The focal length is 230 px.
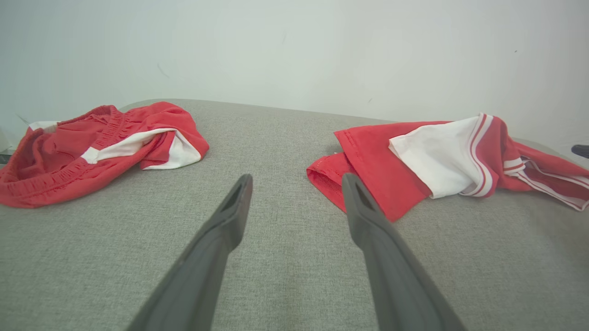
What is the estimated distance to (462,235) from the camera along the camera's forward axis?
9.43 inches

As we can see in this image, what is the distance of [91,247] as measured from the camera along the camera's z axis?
0.611 feet

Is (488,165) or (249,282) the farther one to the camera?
(488,165)

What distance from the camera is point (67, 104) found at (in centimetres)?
60.9

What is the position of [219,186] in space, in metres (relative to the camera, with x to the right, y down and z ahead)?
(-0.084, 0.013, 0.250)

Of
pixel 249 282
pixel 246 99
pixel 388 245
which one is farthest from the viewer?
pixel 246 99

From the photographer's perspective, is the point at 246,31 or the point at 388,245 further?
the point at 246,31

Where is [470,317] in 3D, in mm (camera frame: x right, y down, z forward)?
(153, 123, 184)

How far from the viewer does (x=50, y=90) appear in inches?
23.05

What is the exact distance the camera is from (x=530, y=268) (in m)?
0.222

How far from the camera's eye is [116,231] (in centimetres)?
20.0

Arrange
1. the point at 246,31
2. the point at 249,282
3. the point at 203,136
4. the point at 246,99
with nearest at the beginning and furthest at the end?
the point at 249,282 → the point at 203,136 → the point at 246,31 → the point at 246,99

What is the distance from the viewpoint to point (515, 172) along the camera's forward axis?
0.280 metres

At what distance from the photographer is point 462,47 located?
586mm

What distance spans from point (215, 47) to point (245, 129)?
344mm

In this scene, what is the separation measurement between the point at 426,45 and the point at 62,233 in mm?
792

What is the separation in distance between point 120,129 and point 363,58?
1.886 feet

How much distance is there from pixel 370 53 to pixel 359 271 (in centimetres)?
58.3

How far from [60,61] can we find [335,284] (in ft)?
2.760

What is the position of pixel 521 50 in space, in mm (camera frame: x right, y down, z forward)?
(644, -355, 591)

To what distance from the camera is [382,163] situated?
27.8 cm

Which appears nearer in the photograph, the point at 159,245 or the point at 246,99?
the point at 159,245

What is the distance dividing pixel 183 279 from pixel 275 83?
623mm
